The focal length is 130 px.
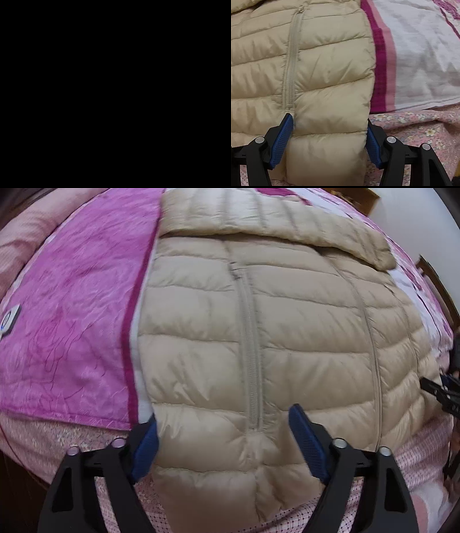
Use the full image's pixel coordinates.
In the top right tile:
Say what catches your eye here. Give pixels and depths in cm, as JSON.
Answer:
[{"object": "pink patterned sheet", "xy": [421, 129], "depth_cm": 14.0}]

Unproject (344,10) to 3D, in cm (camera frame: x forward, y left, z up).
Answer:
(14.6, -0.3, 10.9)

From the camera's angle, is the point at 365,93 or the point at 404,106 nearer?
the point at 365,93

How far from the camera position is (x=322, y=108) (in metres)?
0.109

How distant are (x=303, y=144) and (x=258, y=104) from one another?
6.7 cm

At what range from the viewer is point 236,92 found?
11.3cm

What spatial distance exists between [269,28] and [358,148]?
17.6 cm

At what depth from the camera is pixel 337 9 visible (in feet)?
0.485

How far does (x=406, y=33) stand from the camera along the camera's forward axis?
159 millimetres

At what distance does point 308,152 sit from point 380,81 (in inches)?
4.26

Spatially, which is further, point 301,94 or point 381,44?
point 381,44

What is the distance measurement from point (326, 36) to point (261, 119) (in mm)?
112

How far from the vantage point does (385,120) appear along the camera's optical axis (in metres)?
0.141

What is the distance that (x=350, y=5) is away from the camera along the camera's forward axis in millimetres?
155

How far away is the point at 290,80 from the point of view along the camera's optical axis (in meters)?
0.119

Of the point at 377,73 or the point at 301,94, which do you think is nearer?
the point at 301,94

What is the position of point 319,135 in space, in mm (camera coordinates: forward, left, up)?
(104, 21, -36)

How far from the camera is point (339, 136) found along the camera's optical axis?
100 millimetres
